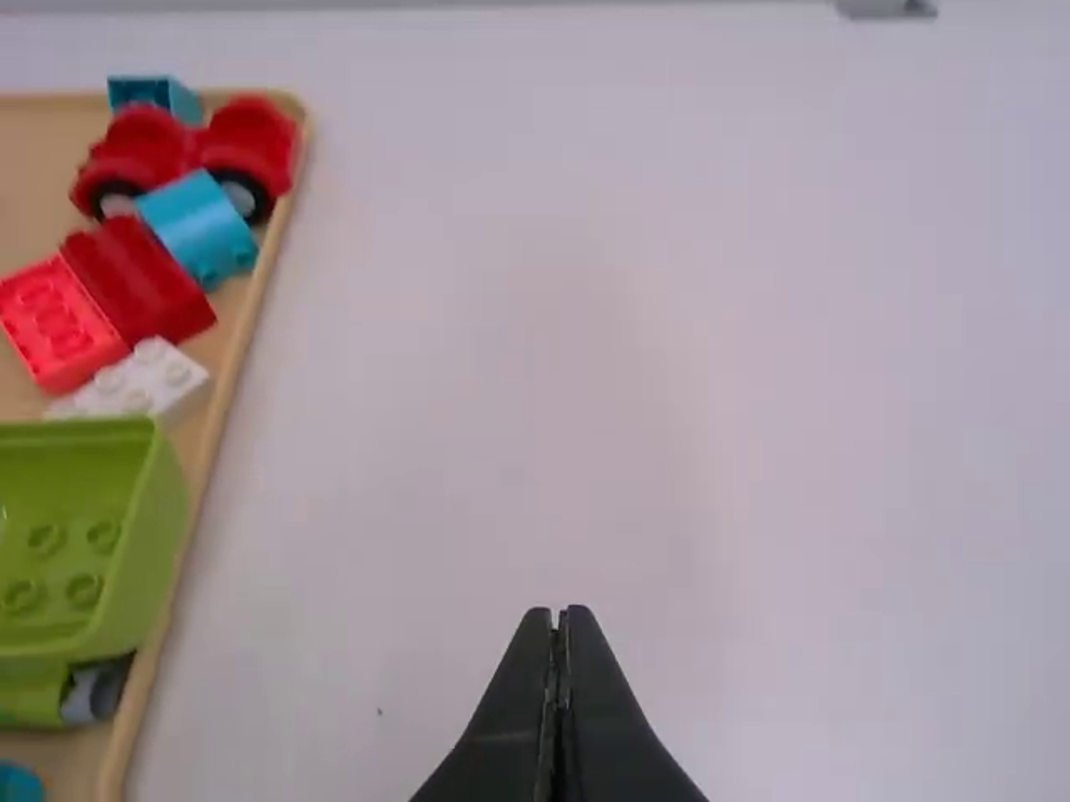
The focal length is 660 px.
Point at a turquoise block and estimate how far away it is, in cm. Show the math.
Position in the image: (191, 216)
Endpoints: (171, 252), (231, 204)
Span in the image = √((231 − 171)² + (252 − 204)²) = 77 px
Real span ≈ 3.0 cm
Distance = focal length × real span ÷ span in the image = 660 × 3.0 ÷ 77 = 25.7 cm
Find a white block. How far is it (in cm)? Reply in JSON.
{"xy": [157, 380], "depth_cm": 23.5}
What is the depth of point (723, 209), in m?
0.31
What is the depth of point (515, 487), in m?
0.22
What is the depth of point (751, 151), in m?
0.34
